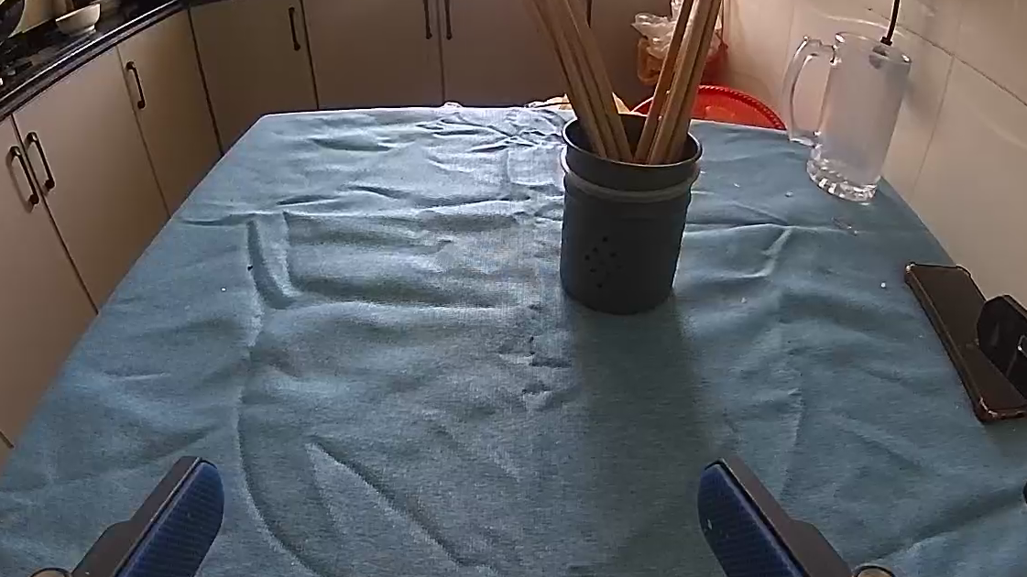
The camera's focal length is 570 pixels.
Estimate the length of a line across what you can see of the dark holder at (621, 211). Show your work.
Actual span ≈ 7.1 cm
Edge pixels: (563, 212), (682, 228)
Apparent span = √((682 − 563)² + (228 − 212)²) = 120 px
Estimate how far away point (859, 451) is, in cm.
24.9
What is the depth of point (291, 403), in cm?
29.3
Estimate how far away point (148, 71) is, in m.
1.209
